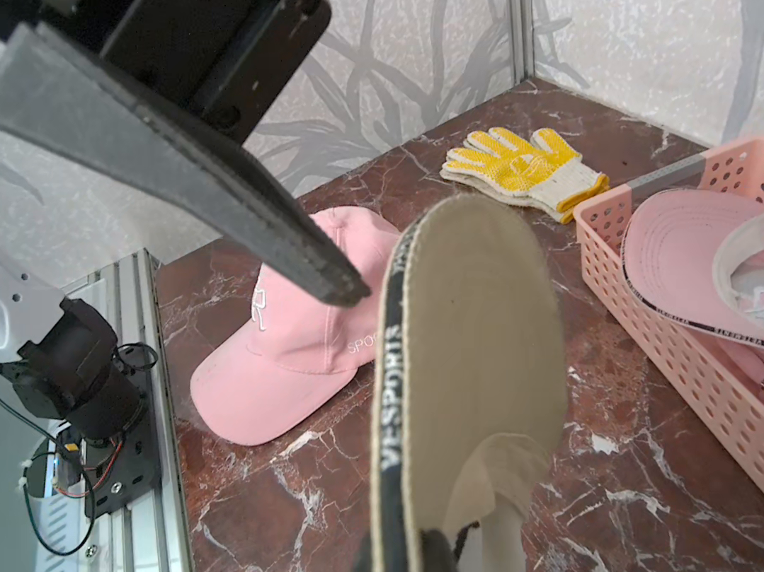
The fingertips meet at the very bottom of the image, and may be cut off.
Laterally, the pink cap at column 304, row 345 lies away from the gripper tips by 9.4 cm left.
The fingertips would draw level with the pink cap at column 304, row 345 after a forward move of 31.8 cm.
